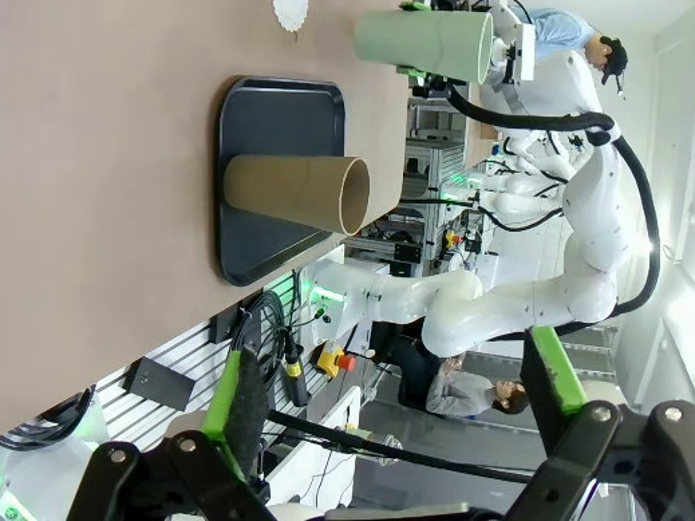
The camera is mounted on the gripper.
A list of the two items meant to run from right to left was accidentally written left to right. Which item heads that mistaken list, the green cup located at (447, 44) or the tan cup located at (314, 192)?
the tan cup
If the green cup located at (447, 44) should be pushed toward the tan cup located at (314, 192), do the fingers go on its right or left side in the camera image?
right
